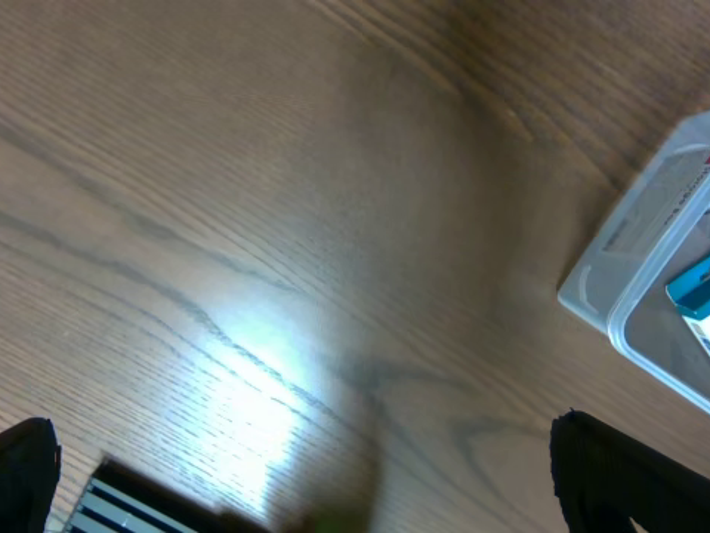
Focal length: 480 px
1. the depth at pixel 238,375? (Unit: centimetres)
37.3 centimetres
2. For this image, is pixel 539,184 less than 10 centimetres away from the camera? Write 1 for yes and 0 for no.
0
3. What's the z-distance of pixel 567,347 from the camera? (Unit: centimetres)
38.4 centimetres
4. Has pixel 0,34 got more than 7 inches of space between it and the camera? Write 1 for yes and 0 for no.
1
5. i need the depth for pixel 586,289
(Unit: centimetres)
33.8 centimetres
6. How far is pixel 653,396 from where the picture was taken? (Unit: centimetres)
39.3 centimetres
